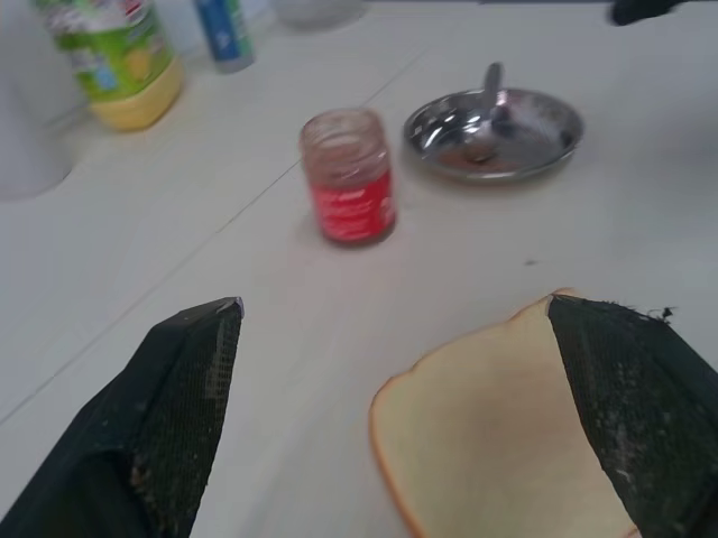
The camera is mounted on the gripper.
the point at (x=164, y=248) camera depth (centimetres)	34.5
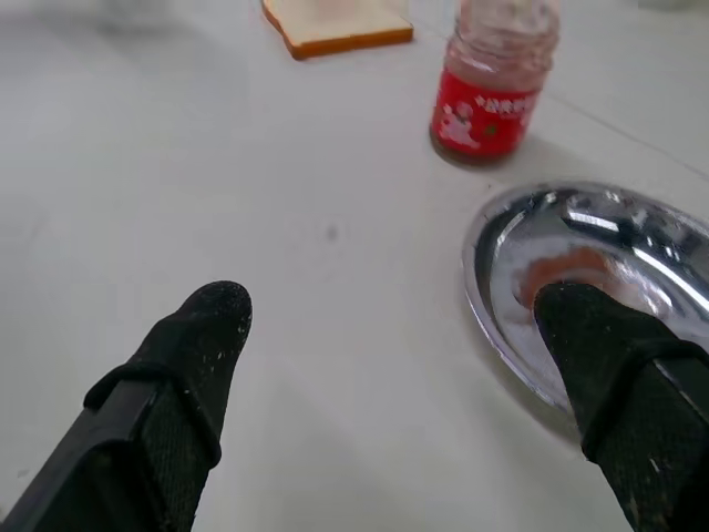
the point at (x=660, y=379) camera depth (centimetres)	6.3
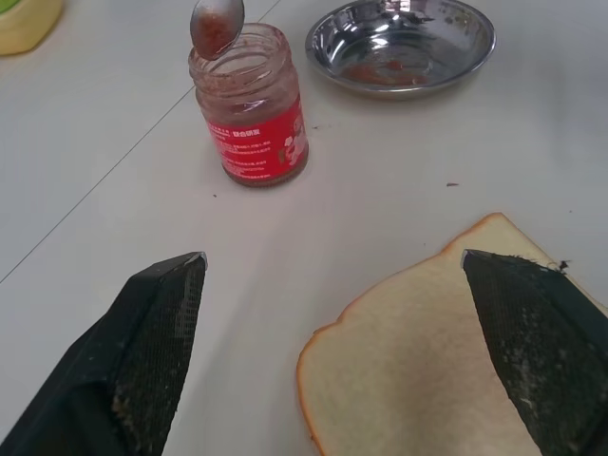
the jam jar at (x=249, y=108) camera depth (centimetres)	19.6
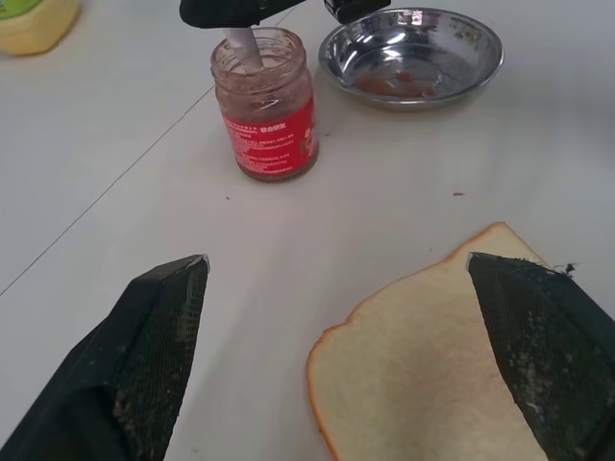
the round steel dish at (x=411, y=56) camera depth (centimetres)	33.0
